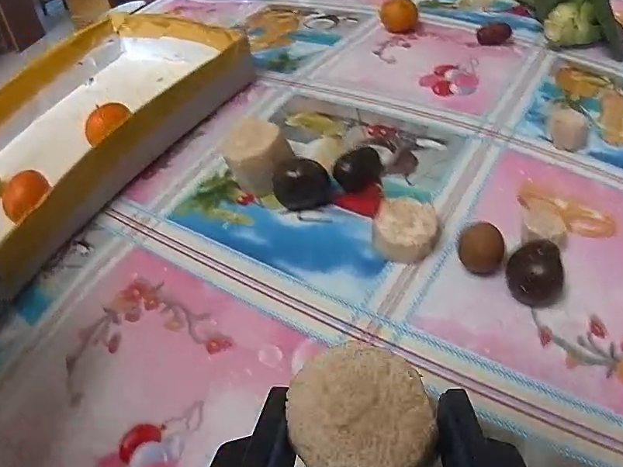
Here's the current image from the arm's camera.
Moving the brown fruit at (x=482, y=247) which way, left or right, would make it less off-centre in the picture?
left
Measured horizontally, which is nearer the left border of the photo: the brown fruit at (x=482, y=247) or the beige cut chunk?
the beige cut chunk
